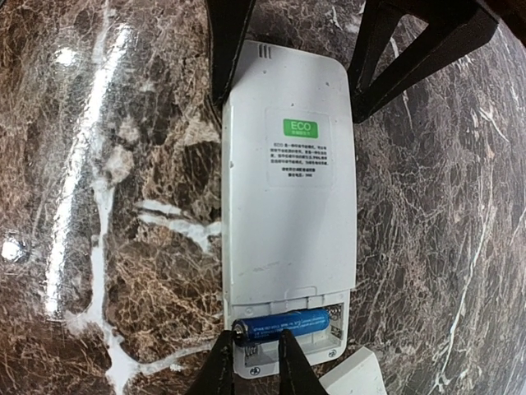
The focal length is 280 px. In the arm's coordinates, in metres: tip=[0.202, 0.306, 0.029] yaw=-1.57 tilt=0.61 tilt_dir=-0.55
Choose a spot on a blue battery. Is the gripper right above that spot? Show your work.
Blue battery: at (260, 329)
Where the gripper would land: (256, 341)
Error right in the picture ≈ 0.000 m
Error up in the picture ≈ 0.006 m
Picture right, in the arm's axes = (cos(yaw), sin(yaw)) = (cos(-1.57), sin(-1.57)) = (0.001, -1.000)
Picture up, in the arm's axes = (-sin(yaw), cos(yaw)) = (1.000, 0.001)
Move = error right × picture right + error up × picture up = 0.000 × (0.001, -1.000) + 0.006 × (1.000, 0.001) = (0.006, 0.000) m
Target = tip + move = (0.202, 0.306) + (0.006, 0.000) = (0.208, 0.306) m
Length of the move = √(0.006² + 0.000²) = 0.006 m
Lined up (within 0.02 m)? 0.006 < 0.02, so yes
